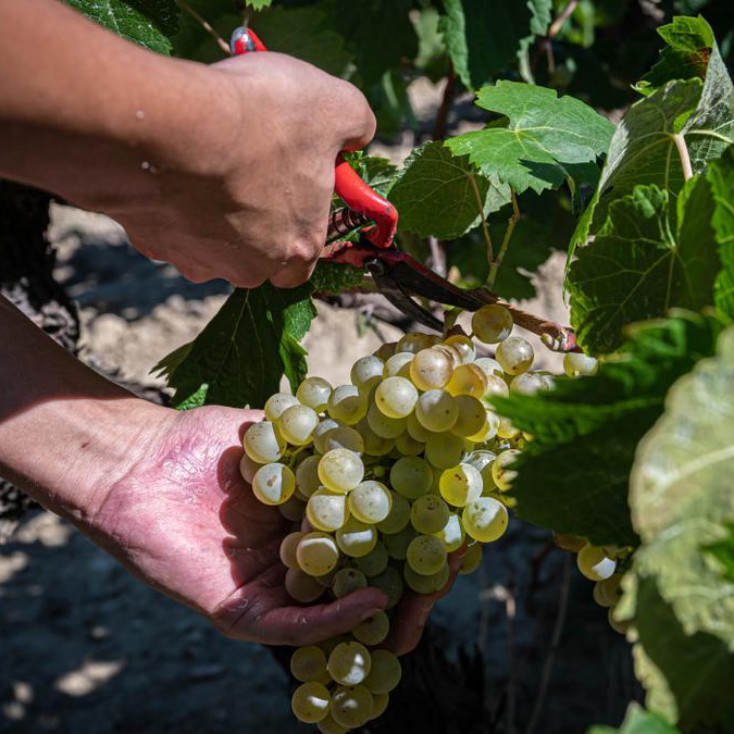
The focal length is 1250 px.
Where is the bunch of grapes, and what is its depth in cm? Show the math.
Pixel: (386, 490)
Edges: (296, 713), (488, 306)
Size in the image = √((488 − 296)² + (713 − 306)²) = 450 px
Physical size ≈ 16.5 cm
Depth = focal length × physical size / size in the image = 1250 × 16.5 / 450 = 45.8 cm
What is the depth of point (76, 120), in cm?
36.7
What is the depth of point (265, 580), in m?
0.503
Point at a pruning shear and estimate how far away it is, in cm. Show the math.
Pixel: (392, 259)
Edges: (229, 45), (576, 350)
Size in the image = √((576 − 229)² + (350 − 45)²) = 462 px
Physical size ≈ 19.4 cm
Depth = focal length × physical size / size in the image = 1250 × 19.4 / 462 = 52.5 cm
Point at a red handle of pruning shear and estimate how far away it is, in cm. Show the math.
Pixel: (341, 173)
Edges: (237, 29), (392, 240)
Size in the image = √((392 − 237)² + (240 − 29)²) = 262 px
Physical size ≈ 10.7 cm
Depth = focal length × physical size / size in the image = 1250 × 10.7 / 262 = 51.0 cm
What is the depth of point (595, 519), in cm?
37.3
